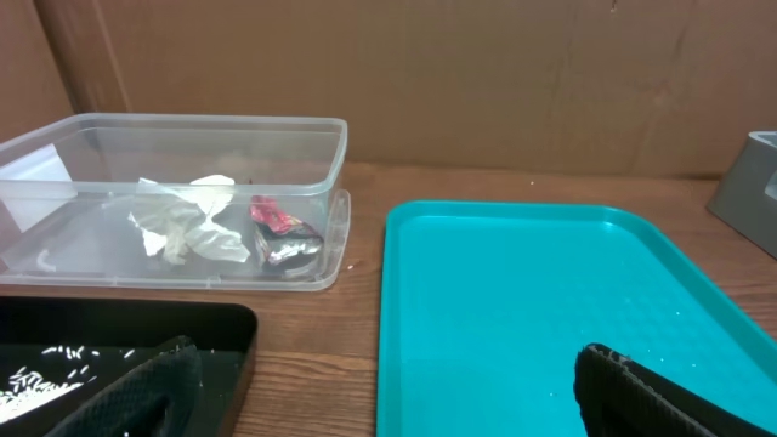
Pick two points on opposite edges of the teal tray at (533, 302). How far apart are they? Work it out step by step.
Actual size: about 30.5 cm
Edges: (381, 318), (749, 318)
Apparent size = 749 - 381 = 368 px
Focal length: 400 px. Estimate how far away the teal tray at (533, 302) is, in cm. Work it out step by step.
Depth = focal length * actual size / apparent size = 400 * 30.5 / 368 = 33.2 cm
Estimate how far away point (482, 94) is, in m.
0.549
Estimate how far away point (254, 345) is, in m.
0.263
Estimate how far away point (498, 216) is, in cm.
48.0
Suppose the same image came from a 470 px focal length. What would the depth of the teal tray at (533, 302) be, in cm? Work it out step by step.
Depth = focal length * actual size / apparent size = 470 * 30.5 / 368 = 39.0 cm
